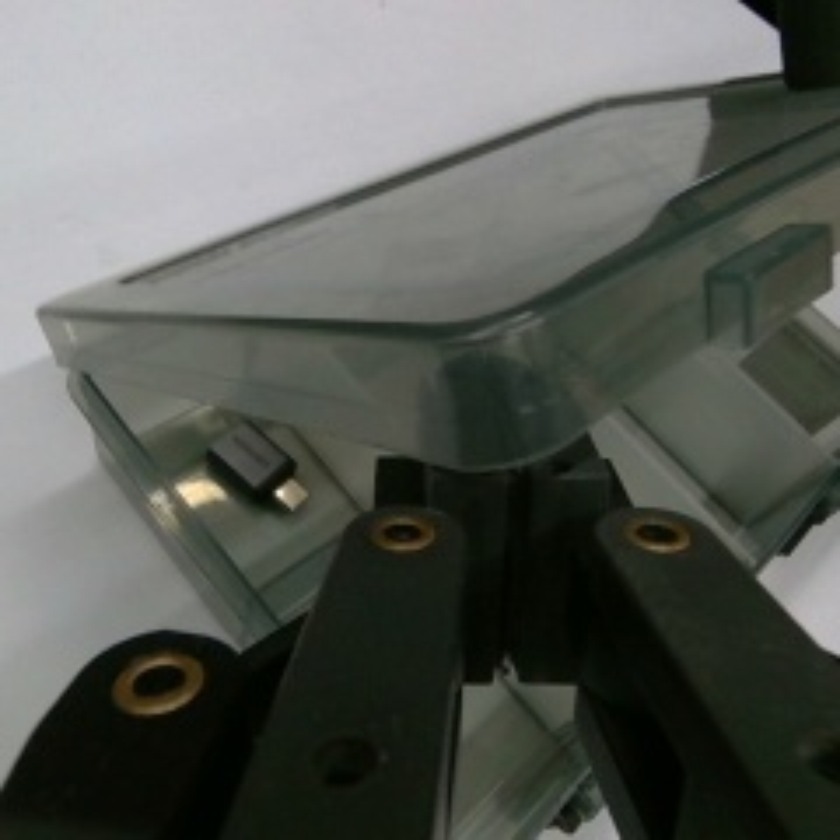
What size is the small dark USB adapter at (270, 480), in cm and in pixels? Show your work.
Actual size ≈ 2.6 cm
Edge pixels: (221, 439), (299, 504)
Apparent size = √((299 - 221)² + (504 - 439)²) = 102 px
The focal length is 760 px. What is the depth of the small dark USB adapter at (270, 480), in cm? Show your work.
Depth = focal length · actual size / apparent size = 760 · 2.6 / 102 = 19.4 cm
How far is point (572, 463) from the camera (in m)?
0.086
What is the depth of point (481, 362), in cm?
6.9
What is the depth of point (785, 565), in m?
0.235
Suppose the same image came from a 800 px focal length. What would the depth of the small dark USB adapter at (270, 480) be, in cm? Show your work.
Depth = focal length · actual size / apparent size = 800 · 2.6 / 102 = 20.4 cm
